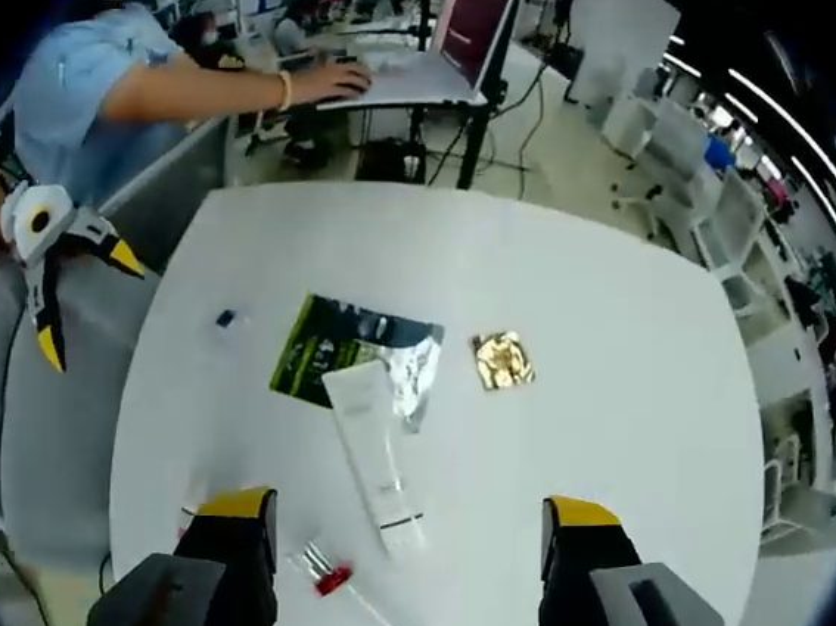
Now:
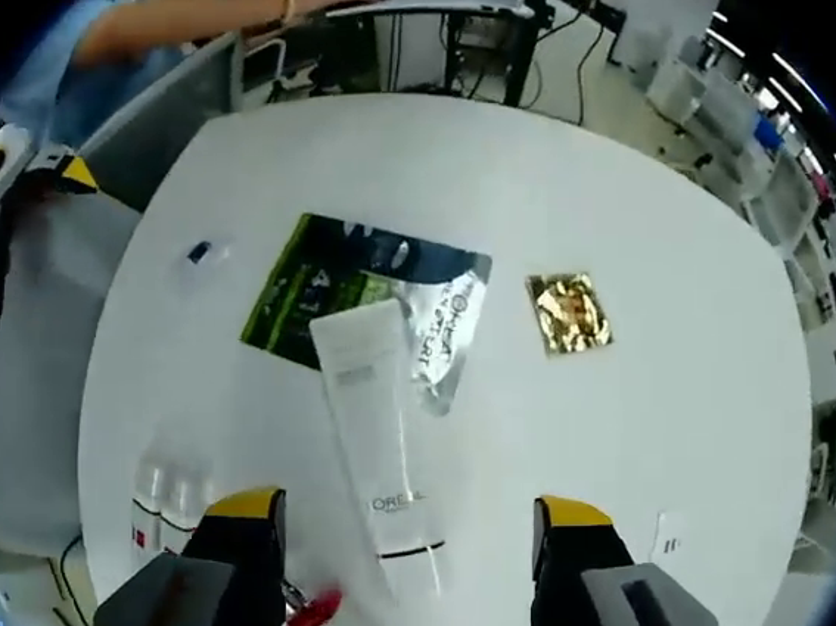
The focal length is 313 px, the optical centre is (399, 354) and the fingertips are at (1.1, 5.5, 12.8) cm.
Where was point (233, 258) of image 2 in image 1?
[253, 324]
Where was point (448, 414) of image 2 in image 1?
[418, 434]
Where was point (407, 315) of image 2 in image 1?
[388, 370]
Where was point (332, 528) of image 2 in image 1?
[346, 514]
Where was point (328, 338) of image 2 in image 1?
[336, 386]
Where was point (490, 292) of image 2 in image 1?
[443, 351]
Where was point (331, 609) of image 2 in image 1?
[347, 572]
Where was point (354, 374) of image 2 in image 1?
[357, 410]
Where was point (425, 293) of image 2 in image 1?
[399, 355]
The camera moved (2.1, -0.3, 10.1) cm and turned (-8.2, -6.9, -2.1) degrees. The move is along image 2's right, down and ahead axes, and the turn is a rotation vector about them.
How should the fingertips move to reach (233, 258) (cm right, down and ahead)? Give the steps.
In image 1: (253, 324)
Lens distortion: too large to triangulate
Depth ≈ 22.7 cm
Right of the camera ≈ -14.0 cm
Down from the camera ≈ -8.1 cm
Offset = (right, down, depth) - fingertips = (-14.0, -8.1, 22.7) - (1.1, 5.5, 12.8) = (-15.1, -13.6, 9.9) cm
Between the fingers? no
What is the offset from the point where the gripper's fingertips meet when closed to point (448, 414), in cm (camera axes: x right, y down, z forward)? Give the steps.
In image 1: (418, 434)
Lens distortion: small
Without the rotation = (418, 434) rotated by (8.2, 6.9, 2.1) degrees = (453, 390)
Parallax in y = 390 - 414 = -24 px
Pixels from centre = 390 - 354 = 36 px
Depth = (focal length · move down - pixels from centre · move ahead) / parallax = (313 · (-0.3) - 36 · 10.1) / (-24) = (-93.9 - 363.6) / (-24) = -457.5 / (-24) = 19.1 cm
Right of the camera = (x - centre x) · depth / focal length = (448 - 399) · 19.1 / 313 = 3.0 cm
Down from the camera = (y - centre y) · depth / focal length = (414 - 354) · 19.1 / 313 = 3.7 cm
Offset = (right, down, depth) - fingertips = (3.0, 3.7, 19.1) - (1.1, 5.5, 12.8) = (1.9, -1.8, 6.3) cm
Between the fingers? no
